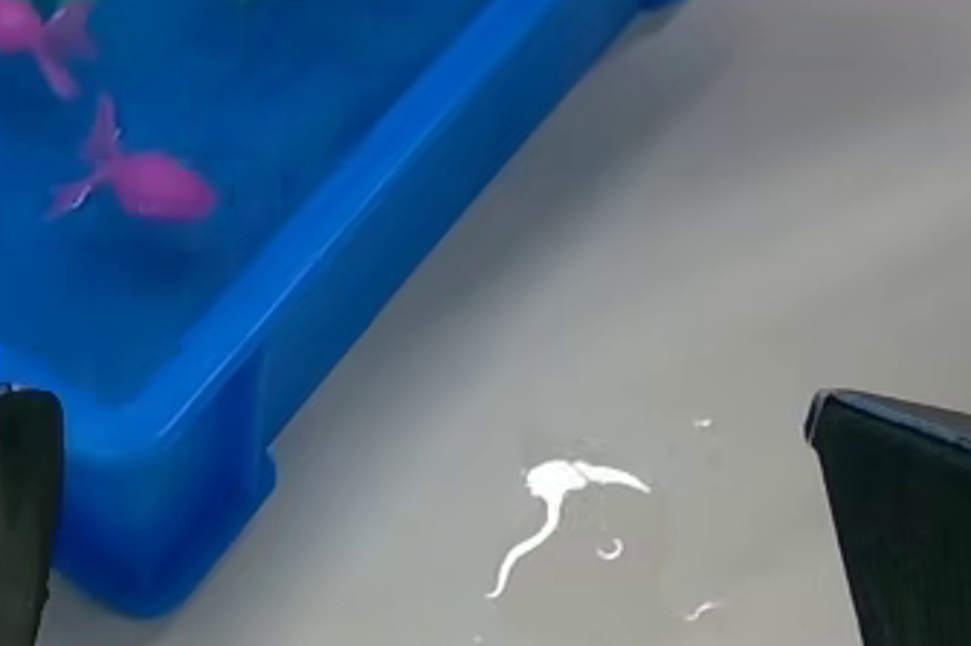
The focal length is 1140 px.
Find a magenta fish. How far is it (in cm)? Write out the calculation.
Location: (152, 181)
Edges: (88, 161), (207, 216)
Size in pixels = √((207 - 88)² + (216 - 161)²) = 131 px
Physical size ≈ 3.0 cm
Distance = focal length · physical size / size in pixels = 1140 · 3.0 / 131 = 26.1 cm
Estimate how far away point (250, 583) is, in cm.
24.1
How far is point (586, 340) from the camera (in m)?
0.278
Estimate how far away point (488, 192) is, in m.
0.295
